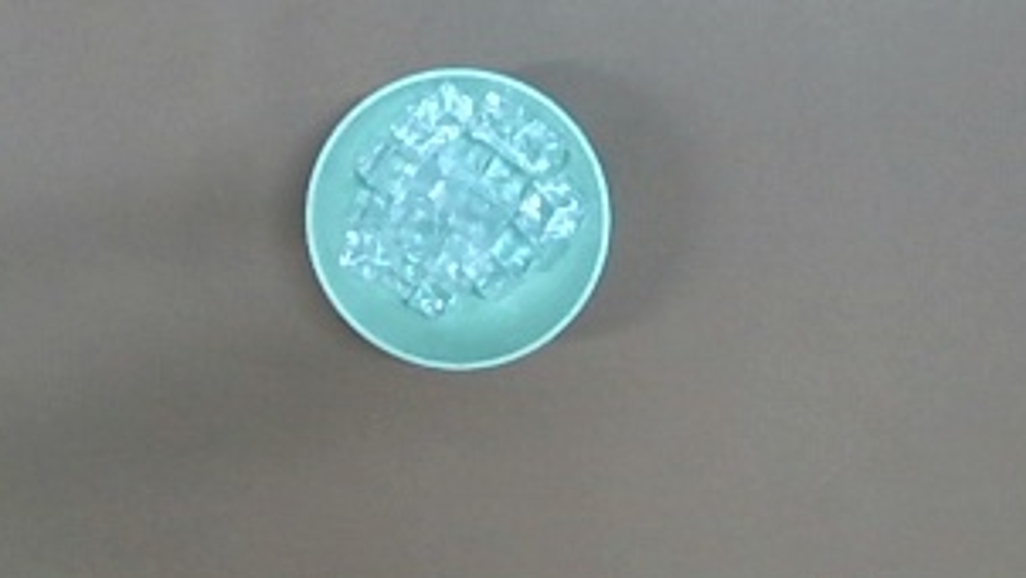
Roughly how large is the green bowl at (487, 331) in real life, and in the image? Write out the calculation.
Physical span ≈ 13.5 cm
Edge pixels: (307, 219), (609, 219)
Span in pixels = 609 − 307 = 302 px
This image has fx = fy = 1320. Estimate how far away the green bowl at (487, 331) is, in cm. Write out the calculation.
Distance from the camera = focal length × physical span ÷ span in pixels = 1320 × 13.5 ÷ 302 = 59.0 cm
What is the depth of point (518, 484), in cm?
64.8
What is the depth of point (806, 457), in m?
0.643
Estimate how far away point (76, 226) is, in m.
0.639
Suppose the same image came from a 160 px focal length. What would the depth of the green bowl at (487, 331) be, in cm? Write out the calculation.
Distance from the camera = focal length × physical span ÷ span in pixels = 160 × 13.5 ÷ 302 = 7.2 cm
